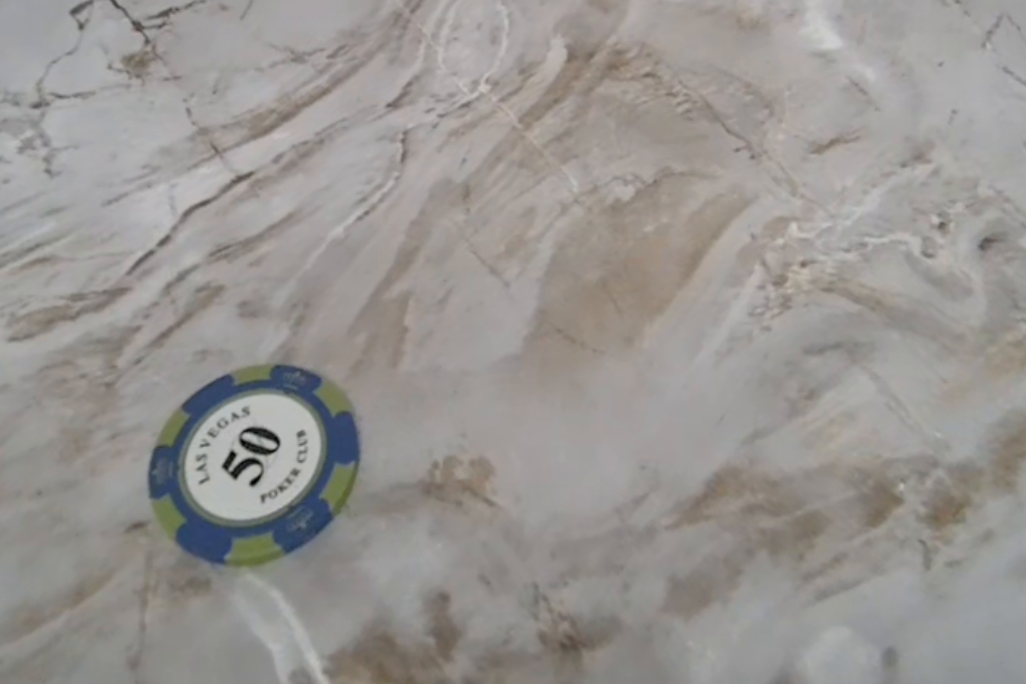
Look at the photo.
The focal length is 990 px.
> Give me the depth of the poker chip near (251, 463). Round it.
Estimated at 0.18 metres.
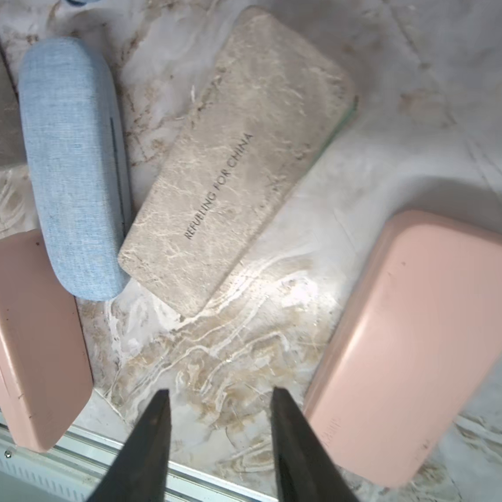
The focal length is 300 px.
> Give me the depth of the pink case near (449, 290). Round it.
Estimated at 0.15 metres.
